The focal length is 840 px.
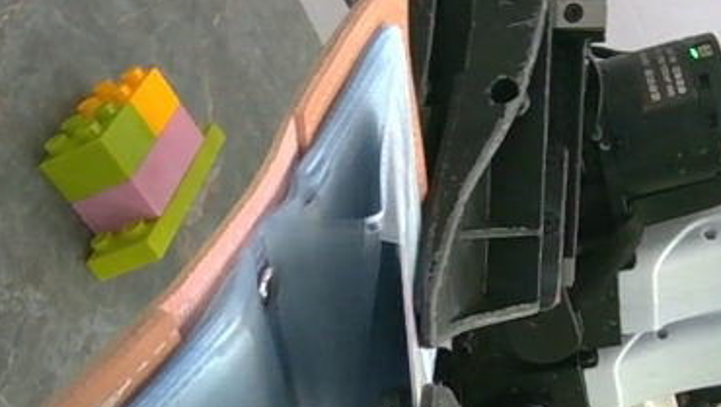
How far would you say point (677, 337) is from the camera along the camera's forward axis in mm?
407

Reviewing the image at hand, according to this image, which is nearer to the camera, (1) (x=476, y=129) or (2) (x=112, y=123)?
(1) (x=476, y=129)

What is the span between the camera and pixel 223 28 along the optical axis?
20.68 inches

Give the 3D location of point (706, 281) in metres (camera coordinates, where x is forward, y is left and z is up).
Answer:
(0.373, -0.158, -0.036)

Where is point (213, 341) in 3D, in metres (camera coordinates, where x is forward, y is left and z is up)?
(0.116, 0.020, -0.019)

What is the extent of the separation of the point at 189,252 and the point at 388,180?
27.6 centimetres

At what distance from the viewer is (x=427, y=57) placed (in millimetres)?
246

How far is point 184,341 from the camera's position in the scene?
0.362 ft

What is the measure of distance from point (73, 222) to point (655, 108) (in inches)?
9.15

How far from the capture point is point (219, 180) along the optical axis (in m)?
0.46

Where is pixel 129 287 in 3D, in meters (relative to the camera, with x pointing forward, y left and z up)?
(0.365, 0.098, -0.036)

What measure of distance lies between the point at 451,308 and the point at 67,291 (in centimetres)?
17.9

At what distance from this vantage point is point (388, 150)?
154 millimetres

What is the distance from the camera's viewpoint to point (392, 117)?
0.15m

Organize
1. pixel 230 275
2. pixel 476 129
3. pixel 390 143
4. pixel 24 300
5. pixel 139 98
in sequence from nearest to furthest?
pixel 230 275 < pixel 390 143 < pixel 476 129 < pixel 24 300 < pixel 139 98

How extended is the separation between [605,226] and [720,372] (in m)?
0.13

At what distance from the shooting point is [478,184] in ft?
0.79

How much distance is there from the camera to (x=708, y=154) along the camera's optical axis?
31.5 centimetres

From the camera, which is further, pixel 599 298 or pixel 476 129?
pixel 599 298

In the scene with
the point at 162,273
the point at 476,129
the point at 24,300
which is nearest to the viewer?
the point at 476,129

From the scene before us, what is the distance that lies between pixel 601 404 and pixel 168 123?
0.25 metres

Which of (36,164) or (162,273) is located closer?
(36,164)

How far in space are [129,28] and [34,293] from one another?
167 millimetres
